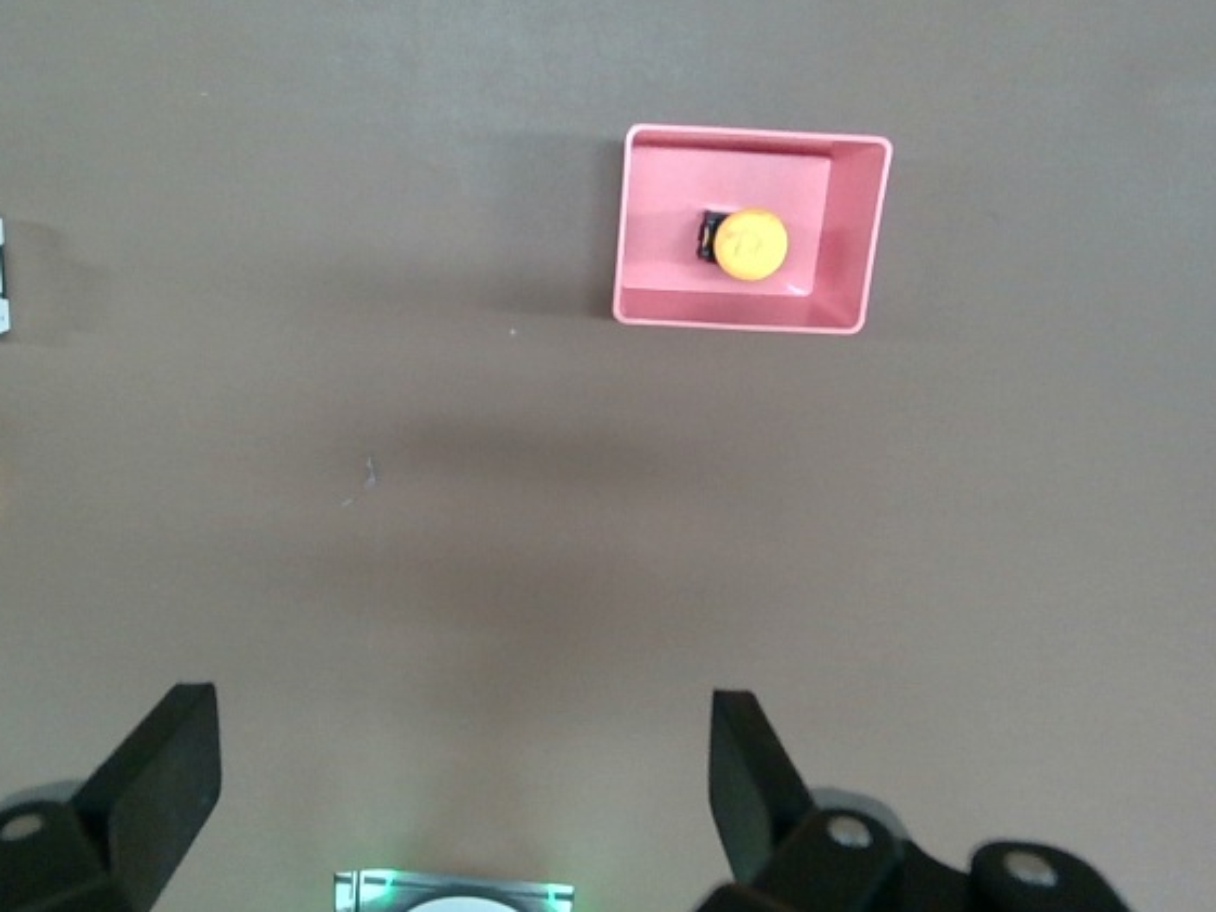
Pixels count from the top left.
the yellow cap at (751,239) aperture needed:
4.0 centimeters
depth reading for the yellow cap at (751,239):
45.1 centimeters
